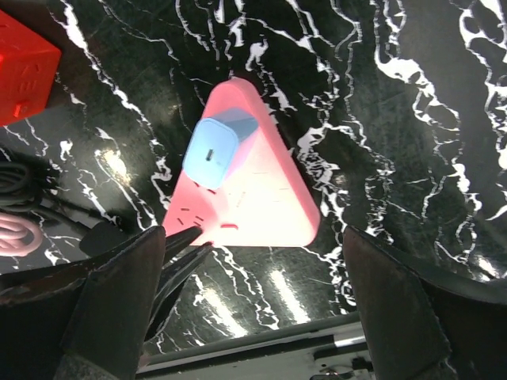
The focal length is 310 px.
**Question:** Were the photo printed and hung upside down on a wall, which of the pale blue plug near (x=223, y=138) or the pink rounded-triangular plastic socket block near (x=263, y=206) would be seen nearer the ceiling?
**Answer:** the pink rounded-triangular plastic socket block

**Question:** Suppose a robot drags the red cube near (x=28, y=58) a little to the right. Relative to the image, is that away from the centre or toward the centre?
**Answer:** toward the centre

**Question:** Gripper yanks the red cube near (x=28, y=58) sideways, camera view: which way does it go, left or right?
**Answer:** right

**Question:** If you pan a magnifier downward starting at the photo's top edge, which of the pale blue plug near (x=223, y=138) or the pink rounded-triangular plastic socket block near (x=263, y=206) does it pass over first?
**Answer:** the pale blue plug

